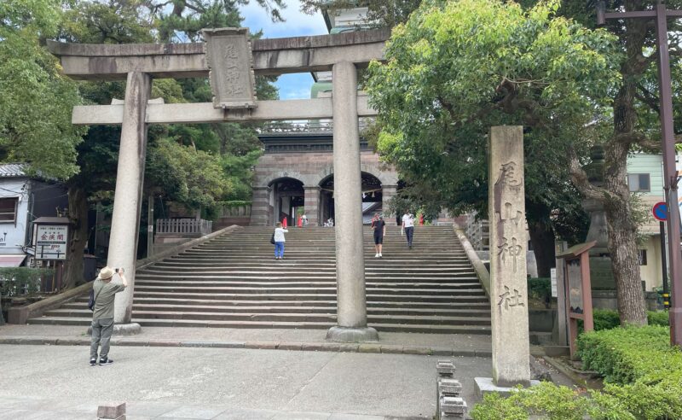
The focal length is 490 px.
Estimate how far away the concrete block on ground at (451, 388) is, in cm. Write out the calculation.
Edge pixels: (437, 387), (462, 387)
Actual size ~ 23.7 cm
Size in pixels = 462 - 437 = 25 px
Depth = focal length * actual size / size in pixels = 490 * 23.7 / 25 = 464.5 cm
